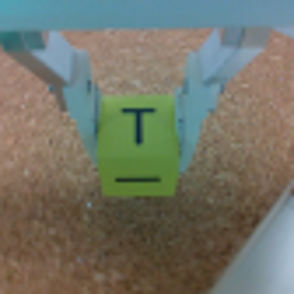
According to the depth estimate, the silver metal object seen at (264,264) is 20 centimetres from the camera.
